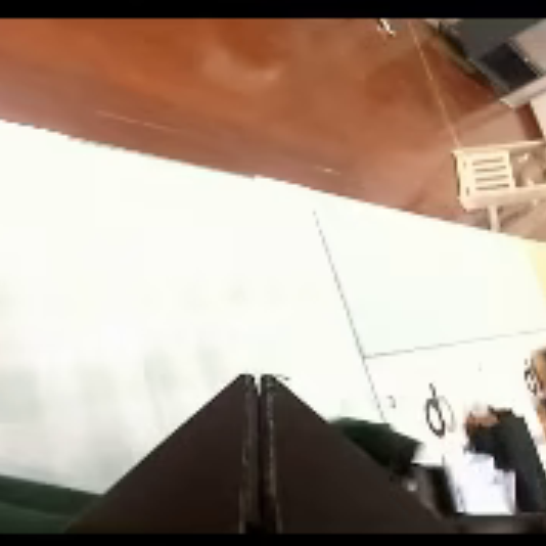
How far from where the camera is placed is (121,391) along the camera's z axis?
0.606m

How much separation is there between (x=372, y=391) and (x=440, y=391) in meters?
0.208

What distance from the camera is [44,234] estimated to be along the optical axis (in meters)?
0.603

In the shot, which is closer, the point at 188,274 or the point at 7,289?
the point at 7,289

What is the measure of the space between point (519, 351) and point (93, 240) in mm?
1107

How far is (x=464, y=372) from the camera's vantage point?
1226 mm

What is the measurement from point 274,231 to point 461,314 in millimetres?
548

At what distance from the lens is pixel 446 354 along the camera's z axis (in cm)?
119.4

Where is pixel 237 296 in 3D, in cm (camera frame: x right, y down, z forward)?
(-3.8, 2.5, 79.1)

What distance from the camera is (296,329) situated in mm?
861

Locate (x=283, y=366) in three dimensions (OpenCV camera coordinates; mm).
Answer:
(12, 103, 812)

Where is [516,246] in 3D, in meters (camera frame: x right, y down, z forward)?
(0.595, -0.064, 1.804)

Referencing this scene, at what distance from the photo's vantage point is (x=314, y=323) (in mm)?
899

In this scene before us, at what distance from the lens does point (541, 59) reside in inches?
162.73

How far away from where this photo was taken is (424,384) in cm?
108.5

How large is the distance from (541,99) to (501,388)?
346.7cm

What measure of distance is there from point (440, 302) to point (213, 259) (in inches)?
23.34

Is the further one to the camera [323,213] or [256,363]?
[323,213]

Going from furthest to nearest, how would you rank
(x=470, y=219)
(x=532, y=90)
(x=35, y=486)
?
(x=532, y=90)
(x=470, y=219)
(x=35, y=486)

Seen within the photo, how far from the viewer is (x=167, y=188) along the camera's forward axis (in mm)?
763

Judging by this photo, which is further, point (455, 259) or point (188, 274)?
point (455, 259)

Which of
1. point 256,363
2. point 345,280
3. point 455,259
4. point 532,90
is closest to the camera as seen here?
point 256,363

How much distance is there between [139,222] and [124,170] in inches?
2.18
